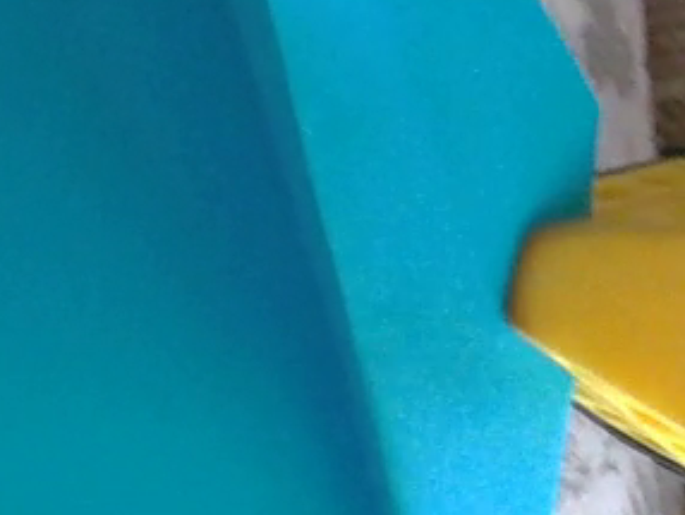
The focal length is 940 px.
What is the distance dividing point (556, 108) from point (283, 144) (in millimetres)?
41

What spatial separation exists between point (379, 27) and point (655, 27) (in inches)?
27.41

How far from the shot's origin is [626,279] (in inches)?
5.13

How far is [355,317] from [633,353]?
4.0cm

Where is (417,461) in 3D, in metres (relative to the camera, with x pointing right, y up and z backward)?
(0.011, -0.029, -0.134)

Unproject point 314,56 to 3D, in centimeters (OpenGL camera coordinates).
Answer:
(-0.3, 2.4, -11.3)

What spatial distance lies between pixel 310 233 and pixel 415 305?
0.060 feet

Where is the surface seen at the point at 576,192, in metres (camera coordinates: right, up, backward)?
(0.034, 0.010, -0.138)

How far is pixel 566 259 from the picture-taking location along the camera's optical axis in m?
0.132

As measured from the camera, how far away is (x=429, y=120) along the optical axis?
0.122m

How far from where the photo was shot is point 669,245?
12.8 cm

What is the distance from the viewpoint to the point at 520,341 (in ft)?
0.456

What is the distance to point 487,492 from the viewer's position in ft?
0.466

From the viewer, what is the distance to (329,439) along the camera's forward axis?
140 mm

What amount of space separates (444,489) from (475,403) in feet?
0.044

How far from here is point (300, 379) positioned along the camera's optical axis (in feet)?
0.454

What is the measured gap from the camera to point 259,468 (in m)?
0.143

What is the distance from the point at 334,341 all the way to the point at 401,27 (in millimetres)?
44
